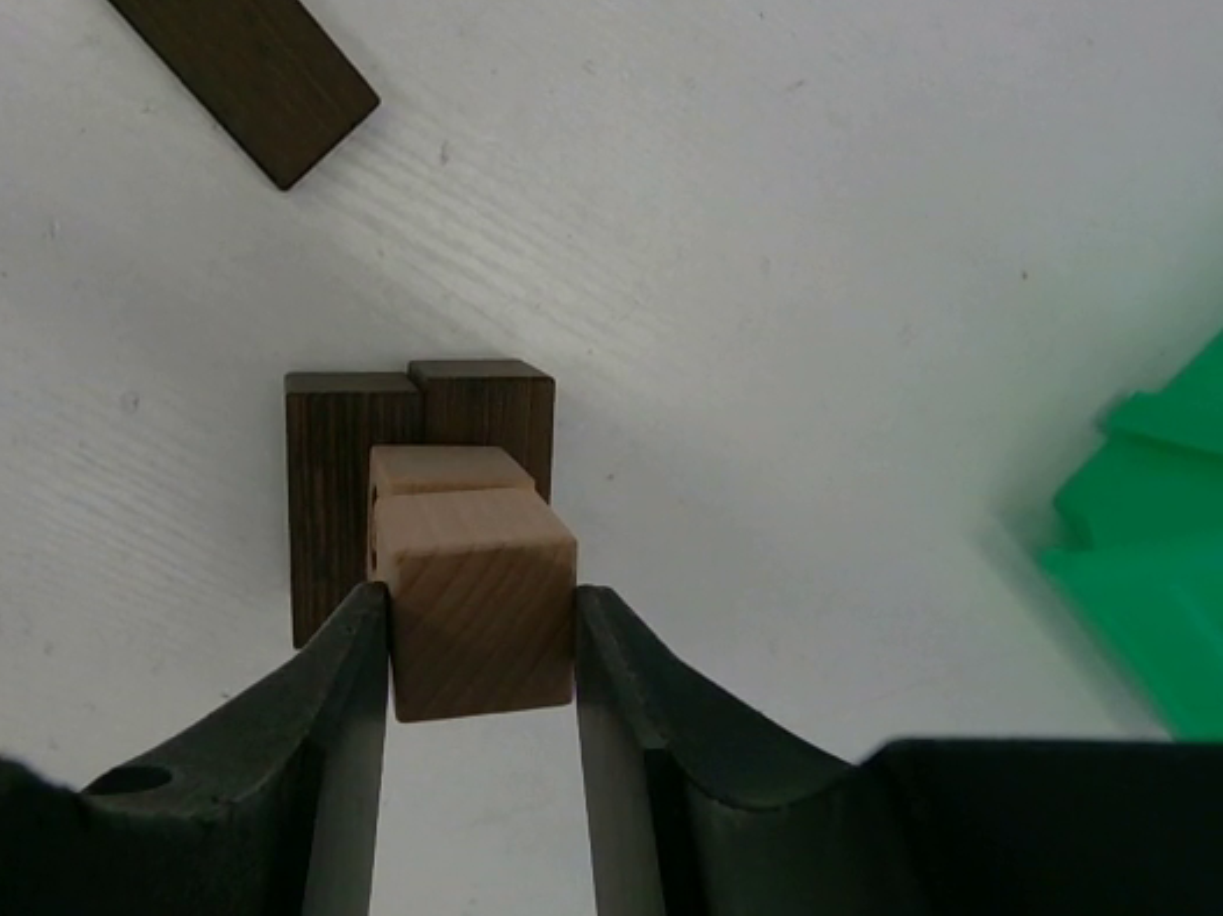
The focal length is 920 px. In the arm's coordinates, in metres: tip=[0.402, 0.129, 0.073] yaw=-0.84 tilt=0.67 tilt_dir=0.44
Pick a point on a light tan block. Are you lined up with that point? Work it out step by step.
Light tan block: pixel (475, 598)
Spot straight below the gripper: (489, 582)
Error right in the image ≈ -0.004 m
Error up in the image ≈ 0.001 m
Image right, in the arm's axes = (cos(yaw), sin(yaw)) = (cos(-0.84), sin(-0.84)) = (0.667, -0.745)
Image up, in the arm's axes = (-sin(yaw), cos(yaw)) = (0.745, 0.667)
Move = error right × image right + error up × image up = -0.004 × (0.667, -0.745) + 0.001 × (0.745, 0.667) = (-0.002, 0.004) m
New position = tip + move = (0.402, 0.129) + (-0.002, 0.004) = (0.400, 0.133) m
Length of the move = √((-0.002)² + 0.004²) = 0.004 m
Lined up (within 0.02 m)? 0.004 < 0.02, so yes
